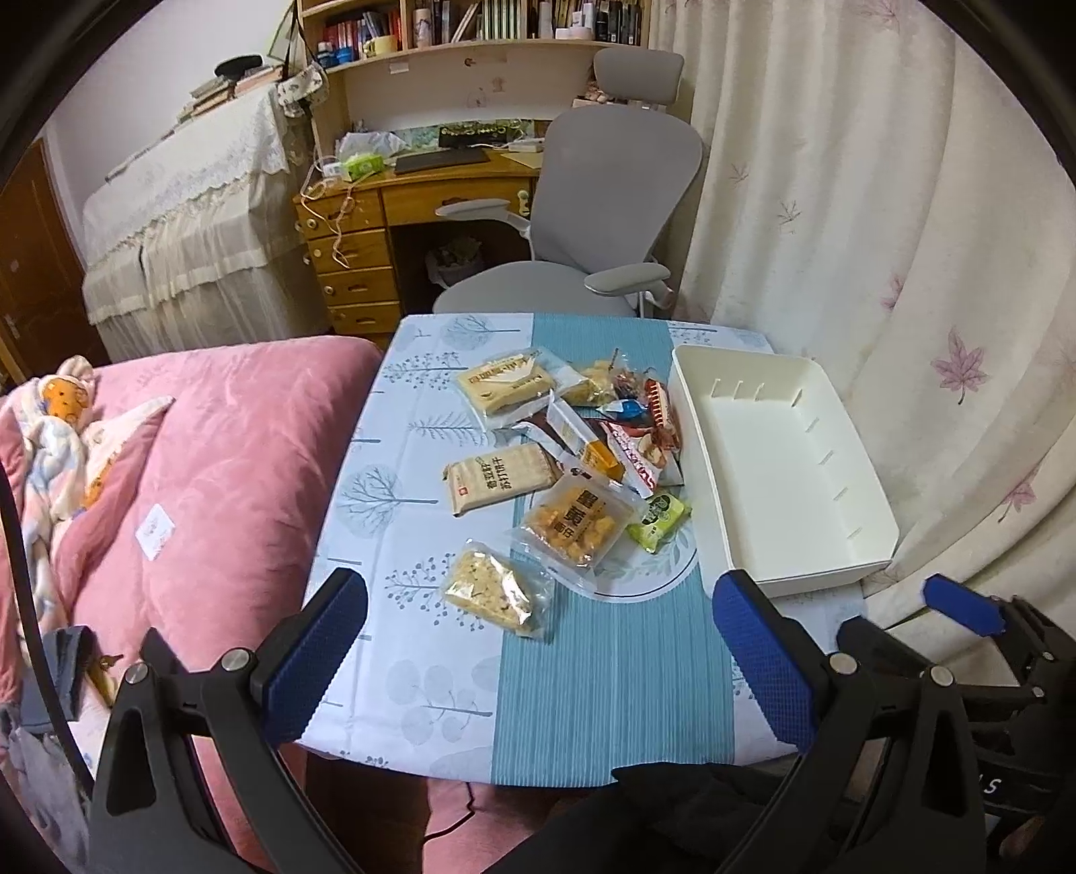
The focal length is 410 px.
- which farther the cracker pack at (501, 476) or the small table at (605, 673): The cracker pack
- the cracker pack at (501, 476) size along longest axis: 12.5 cm
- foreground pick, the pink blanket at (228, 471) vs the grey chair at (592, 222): The pink blanket
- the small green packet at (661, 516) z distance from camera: 42.8 cm
